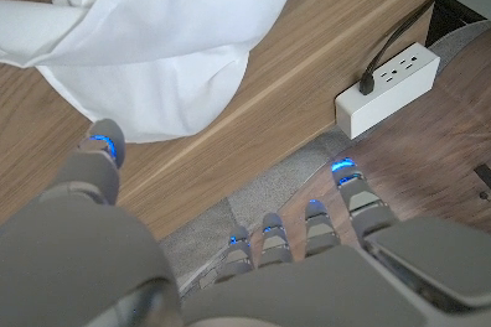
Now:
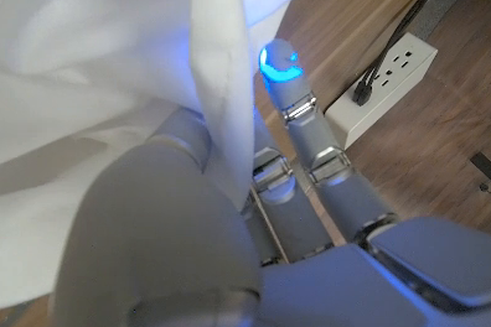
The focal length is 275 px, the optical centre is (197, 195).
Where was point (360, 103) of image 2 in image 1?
[364, 93]
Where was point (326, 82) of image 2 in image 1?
[334, 66]
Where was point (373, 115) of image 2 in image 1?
[379, 109]
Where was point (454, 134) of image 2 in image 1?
[462, 145]
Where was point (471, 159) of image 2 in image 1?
[475, 169]
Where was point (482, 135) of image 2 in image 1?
[489, 149]
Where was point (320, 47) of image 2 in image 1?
[323, 28]
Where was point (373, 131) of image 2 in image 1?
[386, 135]
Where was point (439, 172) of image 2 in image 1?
[441, 176]
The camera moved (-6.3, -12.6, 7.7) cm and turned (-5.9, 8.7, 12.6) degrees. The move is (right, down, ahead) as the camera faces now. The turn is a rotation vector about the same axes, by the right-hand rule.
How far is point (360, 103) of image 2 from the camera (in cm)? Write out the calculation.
In image 1: (364, 93)
Lens distortion: small, but non-square pixels can throw off triangulation
Depth by eye ≈ 36.1 cm
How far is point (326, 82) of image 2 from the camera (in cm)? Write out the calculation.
In image 1: (334, 66)
Lens distortion: small, but non-square pixels can throw off triangulation
Depth by eye ≈ 33.3 cm
